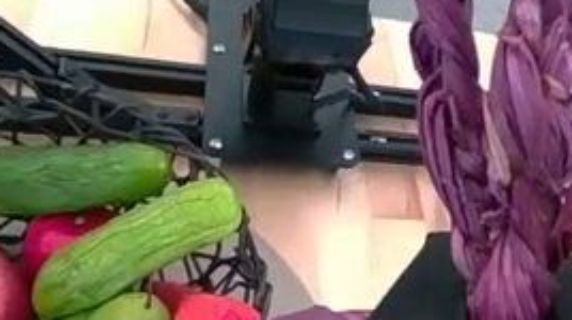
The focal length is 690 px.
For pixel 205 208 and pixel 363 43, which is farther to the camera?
pixel 363 43

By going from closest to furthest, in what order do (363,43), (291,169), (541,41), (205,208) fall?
(541,41), (205,208), (363,43), (291,169)

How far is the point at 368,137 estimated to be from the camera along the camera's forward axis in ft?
1.938

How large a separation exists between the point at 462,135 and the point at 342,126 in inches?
19.41

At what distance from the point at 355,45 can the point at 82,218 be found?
0.200 metres

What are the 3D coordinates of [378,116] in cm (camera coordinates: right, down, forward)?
(8.6, -4.0, 61.5)

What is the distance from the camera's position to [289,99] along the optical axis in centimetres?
53.6

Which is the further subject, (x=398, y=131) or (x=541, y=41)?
(x=398, y=131)

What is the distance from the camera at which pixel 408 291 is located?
8.3 centimetres

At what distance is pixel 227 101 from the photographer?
570mm

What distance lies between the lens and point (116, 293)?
14.81 inches

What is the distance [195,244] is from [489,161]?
308mm

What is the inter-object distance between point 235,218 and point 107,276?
0.071 m

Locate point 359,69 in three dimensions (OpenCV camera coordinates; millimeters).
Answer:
(73, -88, 660)

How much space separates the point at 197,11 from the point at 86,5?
0.096 m

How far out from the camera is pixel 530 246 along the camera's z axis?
0.078m

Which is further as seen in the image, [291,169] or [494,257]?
[291,169]

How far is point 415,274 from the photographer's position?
3.51 inches

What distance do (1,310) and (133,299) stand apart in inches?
2.60

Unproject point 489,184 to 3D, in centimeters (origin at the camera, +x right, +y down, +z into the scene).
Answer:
(2.5, 0.3, 8.0)

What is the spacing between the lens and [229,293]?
0.427 metres

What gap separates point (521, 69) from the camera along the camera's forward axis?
0.075m

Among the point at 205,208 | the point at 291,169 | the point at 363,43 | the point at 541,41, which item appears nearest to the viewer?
the point at 541,41
